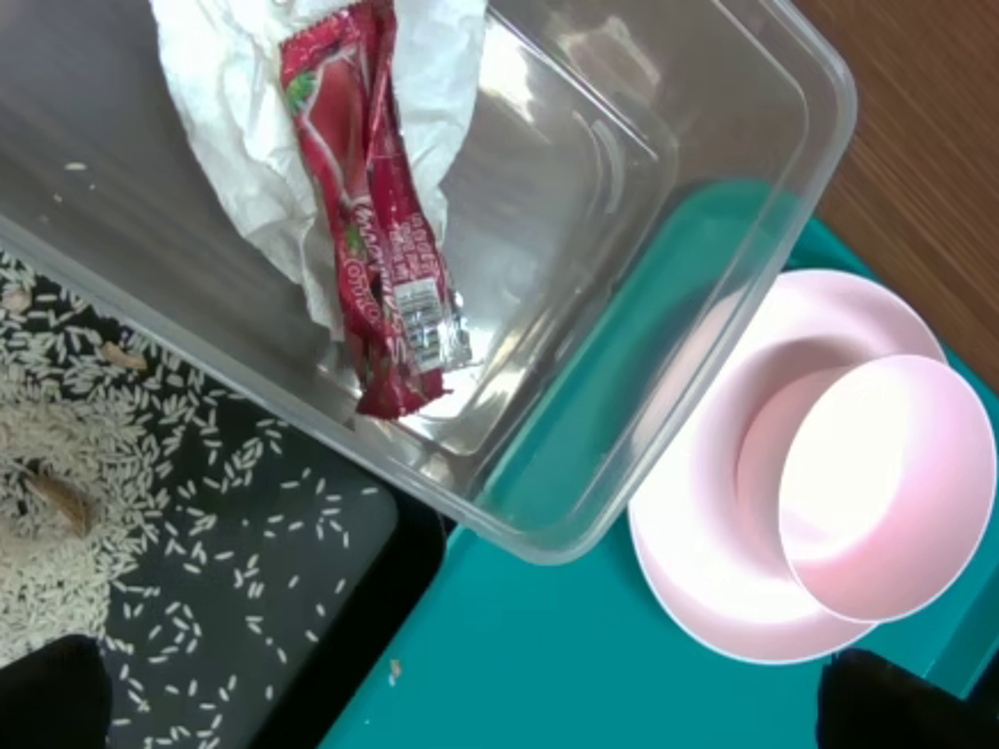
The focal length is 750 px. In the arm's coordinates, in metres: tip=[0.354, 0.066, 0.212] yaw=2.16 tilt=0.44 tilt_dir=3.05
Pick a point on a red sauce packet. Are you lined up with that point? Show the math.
Red sauce packet: pixel (335, 124)
Going straight down, the gripper lands at: (311, 436)
Offset right in the image ≈ 0.004 m
Offset up in the image ≈ 0.110 m
Image right, in the arm's axes = (cos(yaw), sin(yaw)) = (cos(2.16), sin(2.16)) = (-0.556, 0.831)
Image up, in the arm's axes = (-sin(yaw), cos(yaw)) = (-0.831, -0.556)
Move = offset right × image right + offset up × image up = 0.004 × (-0.556, 0.831) + 0.110 × (-0.831, -0.556) = (-0.094, -0.058) m
Target = tip + move = (0.354, 0.066) + (-0.094, -0.058) = (0.260, 0.008) m
Distance to move = √((-0.094)² + (-0.058)²) = 0.110 m
Lined up (within 0.02 m)? 0.110 ≥ 0.02, so no
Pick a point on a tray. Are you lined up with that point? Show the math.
Tray: pixel (560, 713)
Going straight down, the gripper lands at: (311, 436)
Offset right in the image ≈ 0.112 m
Offset up in the image ≈ -0.134 m
Image right, in the arm's axes = (cos(yaw), sin(yaw)) = (cos(2.16), sin(2.16)) = (-0.556, 0.831)
Image up, in the arm's axes = (-sin(yaw), cos(yaw)) = (-0.831, -0.556)
Move = offset right × image right + offset up × image up = 0.112 × (-0.556, 0.831) + (-0.134) × (-0.831, -0.556) = (0.049, 0.168) m
Target = tip + move = (0.354, 0.066) + (0.049, 0.168) = (0.403, 0.234) m
Distance to move = √(0.049² + 0.168²) = 0.175 m
Lined up (within 0.02 m)? 0.175 ≥ 0.02, so no
